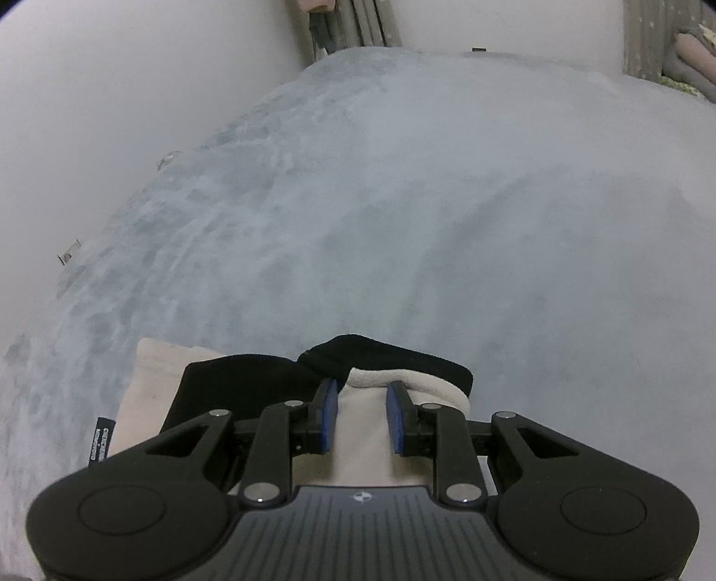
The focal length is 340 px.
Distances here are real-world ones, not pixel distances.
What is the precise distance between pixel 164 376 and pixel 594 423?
23.1cm

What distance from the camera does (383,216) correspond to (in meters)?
0.28

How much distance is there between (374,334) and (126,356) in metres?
0.19

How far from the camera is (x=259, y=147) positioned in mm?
462

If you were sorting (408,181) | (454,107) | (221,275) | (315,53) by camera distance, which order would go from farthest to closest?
1. (315,53)
2. (454,107)
3. (408,181)
4. (221,275)

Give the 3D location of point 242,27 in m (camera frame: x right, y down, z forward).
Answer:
(-0.588, -1.344, 1.286)

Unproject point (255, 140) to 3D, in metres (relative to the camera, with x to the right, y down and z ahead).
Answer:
(-0.164, -0.241, 0.494)

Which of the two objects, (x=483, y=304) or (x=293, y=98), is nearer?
(x=483, y=304)

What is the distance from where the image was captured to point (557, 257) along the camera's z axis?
210mm

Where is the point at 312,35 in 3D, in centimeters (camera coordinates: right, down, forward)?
(-27.5, -152.9, 162.0)

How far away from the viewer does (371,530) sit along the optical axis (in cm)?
4.6

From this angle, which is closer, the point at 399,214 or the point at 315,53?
the point at 399,214

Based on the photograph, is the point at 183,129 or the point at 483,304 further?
the point at 183,129

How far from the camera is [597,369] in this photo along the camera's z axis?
14.8 cm

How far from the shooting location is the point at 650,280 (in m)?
0.18

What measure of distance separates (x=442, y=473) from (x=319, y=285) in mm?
182

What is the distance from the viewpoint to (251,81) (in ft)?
4.80

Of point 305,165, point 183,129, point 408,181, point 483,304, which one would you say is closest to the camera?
point 483,304

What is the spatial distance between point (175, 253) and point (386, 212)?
8.06 inches

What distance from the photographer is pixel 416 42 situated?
167.4cm

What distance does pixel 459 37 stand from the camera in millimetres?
1563

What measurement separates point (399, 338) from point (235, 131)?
553mm

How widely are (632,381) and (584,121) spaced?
16.51 inches
